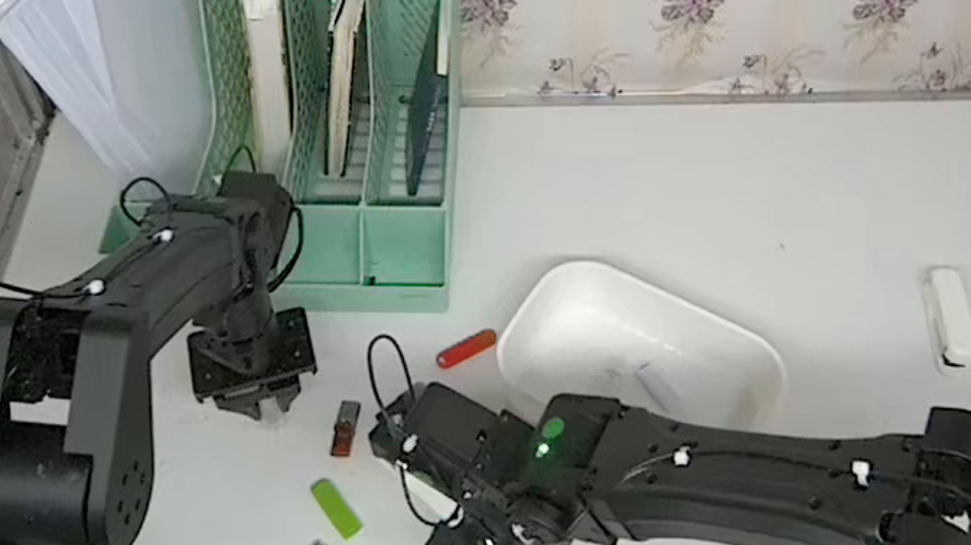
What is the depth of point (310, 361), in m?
0.881
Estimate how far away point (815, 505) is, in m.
0.508
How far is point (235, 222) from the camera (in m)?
0.726
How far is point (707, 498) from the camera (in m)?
0.562
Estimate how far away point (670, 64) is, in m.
1.248
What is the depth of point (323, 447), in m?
0.947
